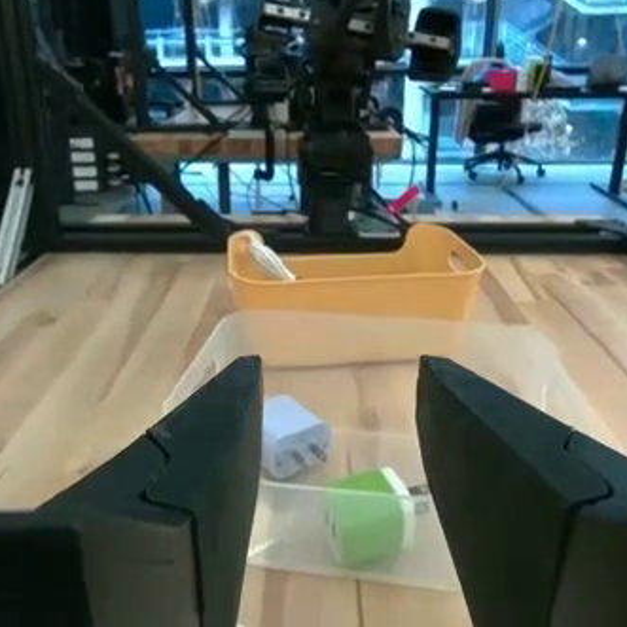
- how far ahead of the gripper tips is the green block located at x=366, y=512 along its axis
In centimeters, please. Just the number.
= 13.8
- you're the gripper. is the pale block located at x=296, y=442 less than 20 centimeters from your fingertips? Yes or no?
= no
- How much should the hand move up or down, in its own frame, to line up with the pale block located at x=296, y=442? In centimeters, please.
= down by 15.5
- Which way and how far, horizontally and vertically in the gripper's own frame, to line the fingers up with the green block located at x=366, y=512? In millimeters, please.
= right by 24, down by 145
